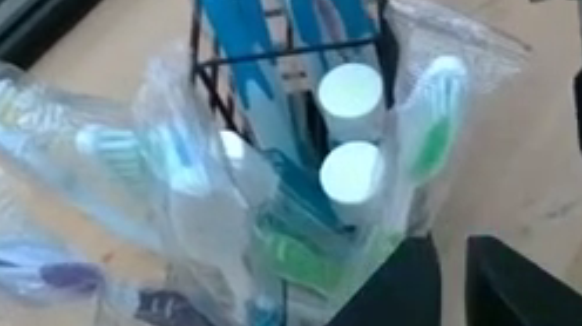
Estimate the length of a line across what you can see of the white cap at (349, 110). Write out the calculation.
Physical span ≈ 2.7 cm
Opposite edges: (349, 64), (349, 139)
Apparent span = 139 - 64 = 75 px
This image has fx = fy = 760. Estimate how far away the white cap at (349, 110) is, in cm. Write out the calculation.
Distance = focal length * physical span / apparent span = 760 * 2.7 / 75 = 27.4 cm
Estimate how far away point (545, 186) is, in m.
0.340
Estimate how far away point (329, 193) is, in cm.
23.8
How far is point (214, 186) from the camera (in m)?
0.132
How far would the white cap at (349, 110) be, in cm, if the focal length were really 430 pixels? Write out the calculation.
Distance = focal length * physical span / apparent span = 430 * 2.7 / 75 = 15.5 cm
